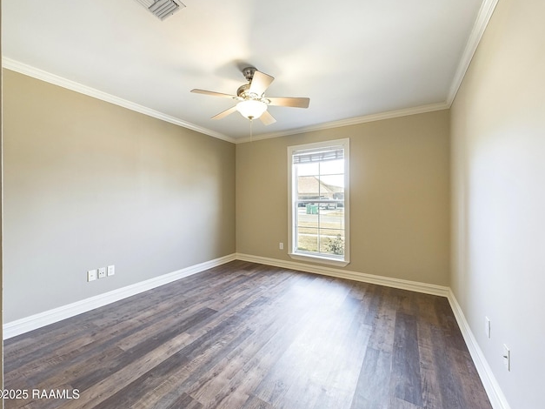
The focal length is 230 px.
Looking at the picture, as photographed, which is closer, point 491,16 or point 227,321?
point 491,16

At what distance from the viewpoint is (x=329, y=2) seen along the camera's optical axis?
5.05ft

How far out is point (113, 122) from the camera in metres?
2.91

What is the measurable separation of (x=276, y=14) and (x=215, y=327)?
2.73m

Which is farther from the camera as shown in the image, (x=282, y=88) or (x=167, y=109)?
(x=167, y=109)

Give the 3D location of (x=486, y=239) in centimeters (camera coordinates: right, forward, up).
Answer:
(154, 169, -25)

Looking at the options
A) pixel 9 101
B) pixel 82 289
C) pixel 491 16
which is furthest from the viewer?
pixel 82 289

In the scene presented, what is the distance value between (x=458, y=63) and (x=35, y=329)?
15.8 feet

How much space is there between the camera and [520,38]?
1203 mm

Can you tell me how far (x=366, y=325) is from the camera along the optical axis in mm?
2365

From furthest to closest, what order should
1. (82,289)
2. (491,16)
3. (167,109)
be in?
(167,109) > (82,289) > (491,16)

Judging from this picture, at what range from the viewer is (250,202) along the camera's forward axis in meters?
4.74

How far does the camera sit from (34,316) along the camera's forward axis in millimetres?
2281

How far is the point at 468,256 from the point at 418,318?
86cm

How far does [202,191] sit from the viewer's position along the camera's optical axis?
4.16 meters

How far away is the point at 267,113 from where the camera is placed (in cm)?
266

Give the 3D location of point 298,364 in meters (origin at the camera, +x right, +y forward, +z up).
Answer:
(0.20, 1.82, -1.25)

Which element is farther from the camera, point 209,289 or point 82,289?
point 209,289

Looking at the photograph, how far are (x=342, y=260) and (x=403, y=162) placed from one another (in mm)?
1760

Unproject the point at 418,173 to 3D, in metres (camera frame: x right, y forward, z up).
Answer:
(2.03, 3.24, 0.43)

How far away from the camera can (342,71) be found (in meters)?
2.35

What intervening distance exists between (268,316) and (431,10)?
2951 mm

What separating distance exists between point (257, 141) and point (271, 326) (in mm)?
3393
